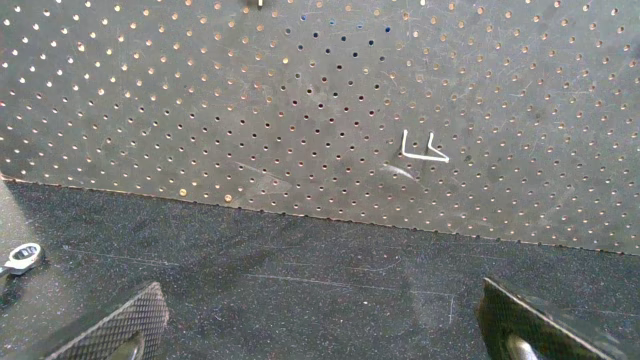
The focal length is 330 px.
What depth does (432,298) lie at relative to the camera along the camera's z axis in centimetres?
29.6

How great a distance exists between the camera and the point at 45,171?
36.5 centimetres

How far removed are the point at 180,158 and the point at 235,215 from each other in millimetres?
86

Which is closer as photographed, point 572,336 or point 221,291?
point 572,336

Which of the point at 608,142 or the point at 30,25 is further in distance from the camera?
the point at 608,142

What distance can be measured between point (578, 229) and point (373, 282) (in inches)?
10.42

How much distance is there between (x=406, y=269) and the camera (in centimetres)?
32.5

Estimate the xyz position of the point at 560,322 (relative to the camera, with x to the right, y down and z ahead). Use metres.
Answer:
(0.051, 0.029, 0.067)

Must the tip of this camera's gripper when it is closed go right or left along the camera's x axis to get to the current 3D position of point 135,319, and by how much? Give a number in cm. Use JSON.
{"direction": "left", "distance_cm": 4.8}

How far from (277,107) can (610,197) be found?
1.234 feet

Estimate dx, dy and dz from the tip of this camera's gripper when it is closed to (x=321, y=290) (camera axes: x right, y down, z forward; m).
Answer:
(0.007, 0.062, 0.193)

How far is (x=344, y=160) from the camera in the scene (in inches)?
13.68

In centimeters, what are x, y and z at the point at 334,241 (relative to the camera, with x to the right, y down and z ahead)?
(2.3, 6.5, 34.9)

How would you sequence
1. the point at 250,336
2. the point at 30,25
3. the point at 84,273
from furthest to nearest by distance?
the point at 30,25 > the point at 84,273 > the point at 250,336

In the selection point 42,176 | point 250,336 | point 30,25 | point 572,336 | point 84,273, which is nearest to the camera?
point 572,336

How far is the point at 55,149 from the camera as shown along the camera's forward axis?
35.3 cm

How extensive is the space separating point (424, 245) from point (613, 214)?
218 millimetres

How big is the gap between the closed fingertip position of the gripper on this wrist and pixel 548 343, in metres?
0.06

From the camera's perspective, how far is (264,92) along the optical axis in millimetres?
318

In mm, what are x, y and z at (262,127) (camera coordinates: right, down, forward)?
(-52, -55, 334)

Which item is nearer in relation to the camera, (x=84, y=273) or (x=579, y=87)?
(x=84, y=273)

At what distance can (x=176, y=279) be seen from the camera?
0.28 m

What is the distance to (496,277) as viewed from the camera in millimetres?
330

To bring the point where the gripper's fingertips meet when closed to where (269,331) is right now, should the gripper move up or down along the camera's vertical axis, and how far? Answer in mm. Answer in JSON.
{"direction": "down", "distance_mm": 80}

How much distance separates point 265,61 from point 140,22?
118 mm

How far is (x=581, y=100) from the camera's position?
0.31 meters
